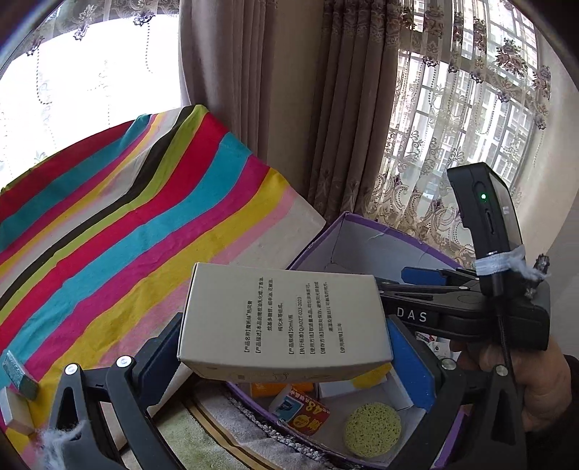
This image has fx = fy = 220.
Is the spot at 373,420 nearer the camera than the spot at 117,109, or is it the reverse? -> The spot at 373,420, it seems.
what is distance of the spot at 256,117 to the camera
Give it in metres. -> About 0.567 metres from the camera.
How far into the scene is the spot at 321,81, counting from the camera, in metres? -> Depth: 0.704 metres.
Report the depth value at the spot at 262,410. Give it in metres. -> The camera is 0.138 metres from the spot at 262,410.
